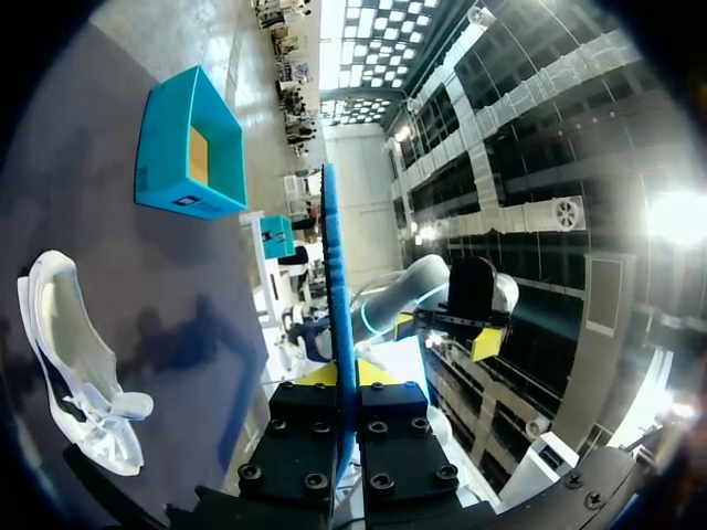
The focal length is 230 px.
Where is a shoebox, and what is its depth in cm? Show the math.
Position in the image: (276, 226)
Endpoints: (274, 215), (280, 257)
Apparent size = √((280 − 274)² + (257 − 215)²) = 42 px
True size ≈ 28.6 cm
Depth = focal length × true size ÷ apparent size = 230 × 28.6 ÷ 42 = 156.6 cm
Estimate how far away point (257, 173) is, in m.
4.238
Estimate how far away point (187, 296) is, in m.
0.466
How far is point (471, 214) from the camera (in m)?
6.182
